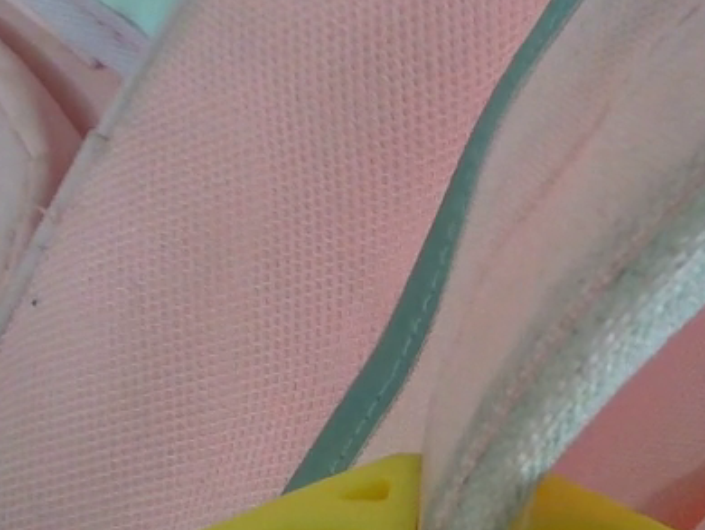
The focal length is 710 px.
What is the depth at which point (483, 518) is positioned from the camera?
63mm

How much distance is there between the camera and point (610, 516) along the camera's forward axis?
0.070 metres

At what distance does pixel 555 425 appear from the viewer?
6.2cm

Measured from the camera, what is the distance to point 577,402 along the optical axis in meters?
0.061

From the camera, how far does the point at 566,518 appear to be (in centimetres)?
7.1

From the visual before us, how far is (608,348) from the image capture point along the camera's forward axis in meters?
0.060
